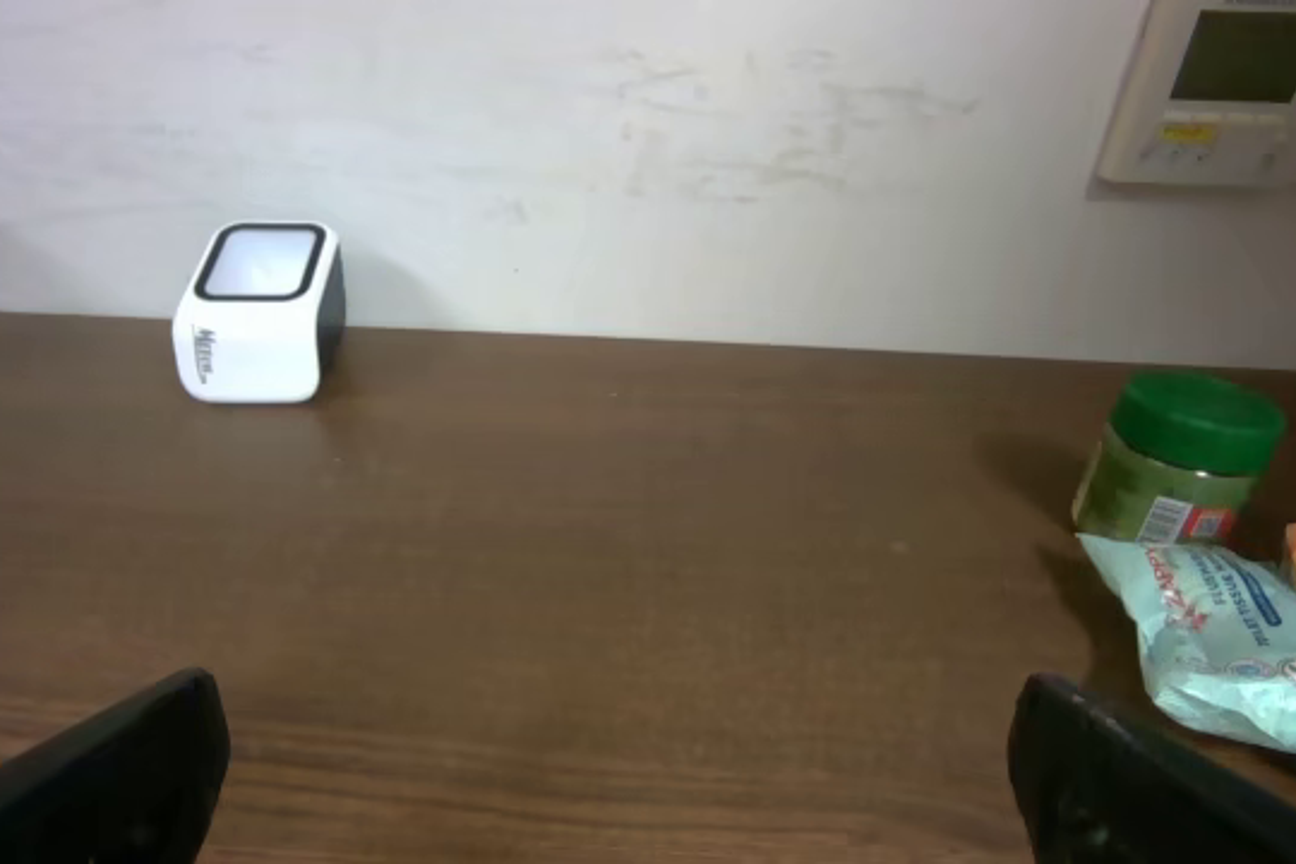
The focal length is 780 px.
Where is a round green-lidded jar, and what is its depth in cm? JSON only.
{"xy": [1196, 430], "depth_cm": 34.9}
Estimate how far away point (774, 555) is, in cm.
39.5
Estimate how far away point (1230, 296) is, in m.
0.589
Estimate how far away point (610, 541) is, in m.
0.400
